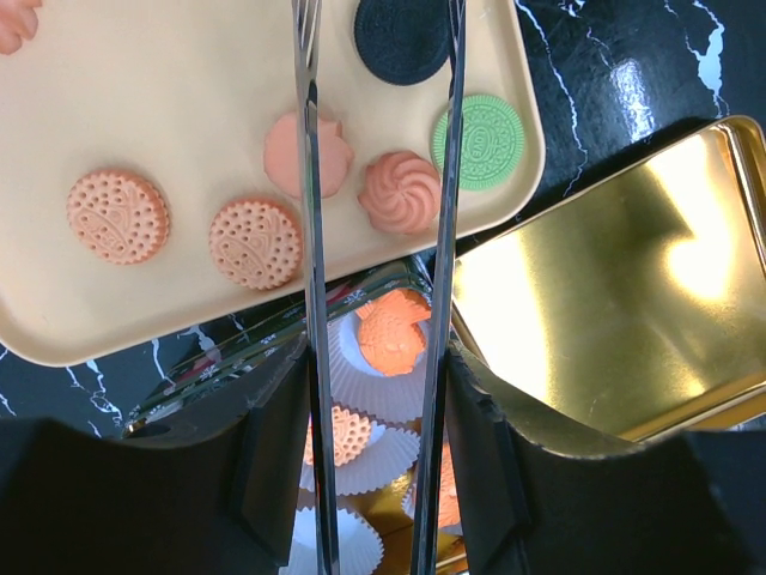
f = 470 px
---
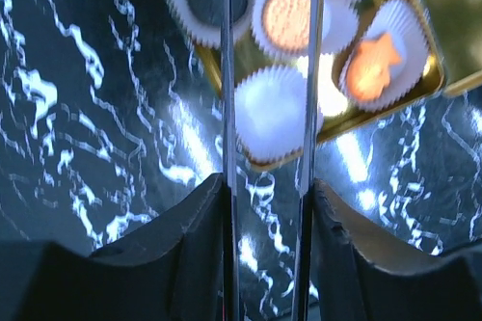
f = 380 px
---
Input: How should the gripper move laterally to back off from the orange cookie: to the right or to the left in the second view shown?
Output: Left.
